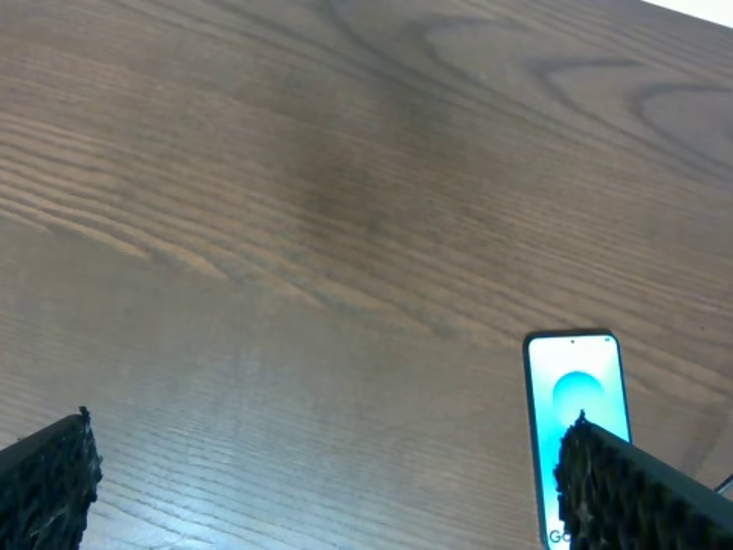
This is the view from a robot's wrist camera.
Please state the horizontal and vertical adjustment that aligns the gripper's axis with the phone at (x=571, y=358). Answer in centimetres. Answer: 18.3 centimetres to the right / 15.2 centimetres down
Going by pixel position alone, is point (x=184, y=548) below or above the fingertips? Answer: below
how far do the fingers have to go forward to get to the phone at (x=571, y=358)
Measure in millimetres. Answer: around 243 millimetres
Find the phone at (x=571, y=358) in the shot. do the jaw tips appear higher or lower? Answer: lower
